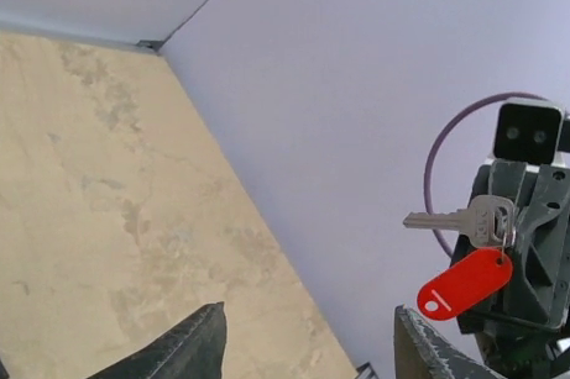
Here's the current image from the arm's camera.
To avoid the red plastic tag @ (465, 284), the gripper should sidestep left.
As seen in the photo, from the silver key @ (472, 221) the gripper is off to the left.
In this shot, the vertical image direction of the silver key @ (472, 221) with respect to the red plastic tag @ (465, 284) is up.
